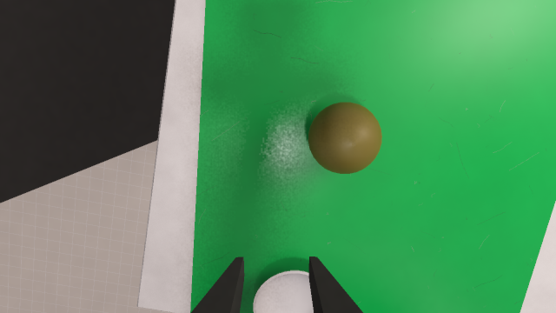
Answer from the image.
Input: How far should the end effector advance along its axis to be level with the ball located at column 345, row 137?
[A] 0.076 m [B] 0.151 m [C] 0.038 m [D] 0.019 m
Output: [B]
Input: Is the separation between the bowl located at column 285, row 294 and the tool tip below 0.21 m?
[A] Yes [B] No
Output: [B]
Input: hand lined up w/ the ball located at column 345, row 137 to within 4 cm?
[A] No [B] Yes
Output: [A]
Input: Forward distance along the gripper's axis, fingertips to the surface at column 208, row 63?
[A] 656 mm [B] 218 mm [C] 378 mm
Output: [B]
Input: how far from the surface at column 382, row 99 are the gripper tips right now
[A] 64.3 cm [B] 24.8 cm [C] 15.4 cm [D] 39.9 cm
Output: [B]
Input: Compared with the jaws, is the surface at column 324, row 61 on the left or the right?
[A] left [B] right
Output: [B]
